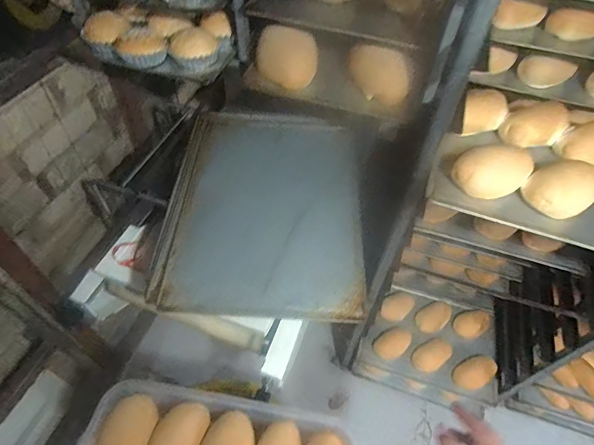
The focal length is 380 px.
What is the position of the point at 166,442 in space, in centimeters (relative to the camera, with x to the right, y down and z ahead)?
(-23.0, 38.7, 66.2)

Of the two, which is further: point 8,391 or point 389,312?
point 389,312

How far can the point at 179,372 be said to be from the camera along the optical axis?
4.773 ft

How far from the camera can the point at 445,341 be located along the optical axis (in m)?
1.223

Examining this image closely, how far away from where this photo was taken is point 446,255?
4.342ft

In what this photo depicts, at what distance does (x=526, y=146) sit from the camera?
703 millimetres

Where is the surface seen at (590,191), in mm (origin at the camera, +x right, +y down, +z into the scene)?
(473, -50, 606)

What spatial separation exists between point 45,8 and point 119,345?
118.8 cm

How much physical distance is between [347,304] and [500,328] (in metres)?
0.937

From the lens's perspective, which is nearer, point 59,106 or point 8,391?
point 59,106

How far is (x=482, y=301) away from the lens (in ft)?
4.407

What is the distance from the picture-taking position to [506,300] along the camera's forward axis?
126.6 centimetres

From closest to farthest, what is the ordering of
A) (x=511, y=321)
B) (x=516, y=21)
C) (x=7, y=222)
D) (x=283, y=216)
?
(x=283, y=216) < (x=516, y=21) < (x=7, y=222) < (x=511, y=321)

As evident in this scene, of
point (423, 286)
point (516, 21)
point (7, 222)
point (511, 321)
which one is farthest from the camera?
point (423, 286)

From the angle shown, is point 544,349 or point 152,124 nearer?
point 544,349

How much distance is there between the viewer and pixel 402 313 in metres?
1.329

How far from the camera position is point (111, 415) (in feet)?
2.241

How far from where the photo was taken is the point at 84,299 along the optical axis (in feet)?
2.633

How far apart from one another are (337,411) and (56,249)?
3.619ft

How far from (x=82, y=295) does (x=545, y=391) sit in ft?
4.417

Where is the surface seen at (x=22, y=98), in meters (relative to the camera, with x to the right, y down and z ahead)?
(-0.575, -0.260, 0.786)

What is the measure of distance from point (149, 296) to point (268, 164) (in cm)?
35.2

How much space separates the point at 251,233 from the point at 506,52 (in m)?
0.698
